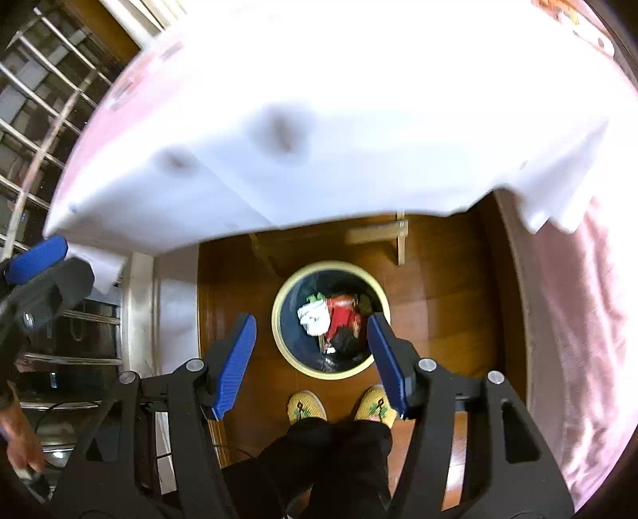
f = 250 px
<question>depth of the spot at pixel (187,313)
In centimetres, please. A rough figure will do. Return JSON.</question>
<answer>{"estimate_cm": 70}</answer>
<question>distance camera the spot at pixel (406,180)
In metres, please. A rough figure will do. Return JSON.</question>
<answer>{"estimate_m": 0.17}</answer>
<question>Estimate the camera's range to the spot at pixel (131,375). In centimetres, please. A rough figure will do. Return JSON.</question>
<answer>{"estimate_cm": 6}</answer>
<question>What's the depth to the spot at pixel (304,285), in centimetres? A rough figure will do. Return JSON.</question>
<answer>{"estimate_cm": 58}</answer>
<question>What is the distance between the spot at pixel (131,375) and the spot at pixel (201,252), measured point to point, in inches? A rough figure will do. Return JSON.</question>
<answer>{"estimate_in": 33}</answer>
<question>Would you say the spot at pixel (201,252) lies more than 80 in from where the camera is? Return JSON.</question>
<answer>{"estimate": false}</answer>
